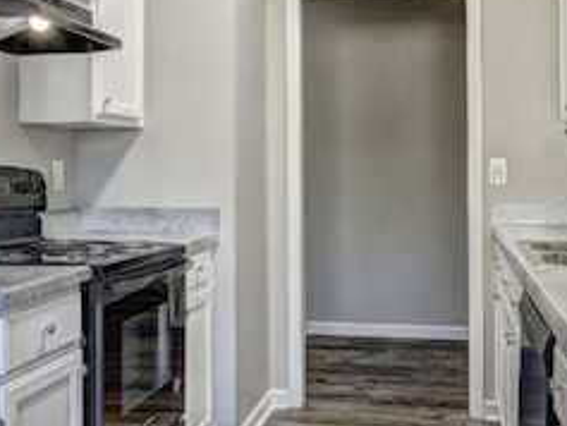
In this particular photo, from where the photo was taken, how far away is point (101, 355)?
2365 millimetres

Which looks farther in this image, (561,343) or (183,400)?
(183,400)

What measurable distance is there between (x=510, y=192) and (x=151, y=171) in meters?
1.65

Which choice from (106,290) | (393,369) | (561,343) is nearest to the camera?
(561,343)

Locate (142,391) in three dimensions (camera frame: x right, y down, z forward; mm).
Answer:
(-441, 553, 2644)

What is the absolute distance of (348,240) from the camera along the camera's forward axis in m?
5.92

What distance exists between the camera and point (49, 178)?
11.1 ft

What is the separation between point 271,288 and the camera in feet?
13.6

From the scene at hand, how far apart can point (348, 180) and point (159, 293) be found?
3.29 m

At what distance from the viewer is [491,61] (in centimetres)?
391

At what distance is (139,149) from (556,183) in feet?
6.22

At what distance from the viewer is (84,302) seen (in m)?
2.31

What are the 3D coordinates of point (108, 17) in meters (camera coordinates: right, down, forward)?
(-0.66, -0.74, 3.14)

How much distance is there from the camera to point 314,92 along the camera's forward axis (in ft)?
19.4

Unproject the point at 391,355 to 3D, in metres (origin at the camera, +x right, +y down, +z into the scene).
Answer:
(0.68, 0.89, 5.35)

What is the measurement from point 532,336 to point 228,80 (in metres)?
1.98

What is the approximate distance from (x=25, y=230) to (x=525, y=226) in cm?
213

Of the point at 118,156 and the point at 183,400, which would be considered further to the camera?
the point at 118,156

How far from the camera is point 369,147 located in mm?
5856

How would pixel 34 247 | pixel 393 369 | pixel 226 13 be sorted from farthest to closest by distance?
pixel 393 369, pixel 226 13, pixel 34 247

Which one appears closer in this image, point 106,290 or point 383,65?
point 106,290

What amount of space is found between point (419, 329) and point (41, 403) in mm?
4053

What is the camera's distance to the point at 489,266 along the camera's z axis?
390 cm
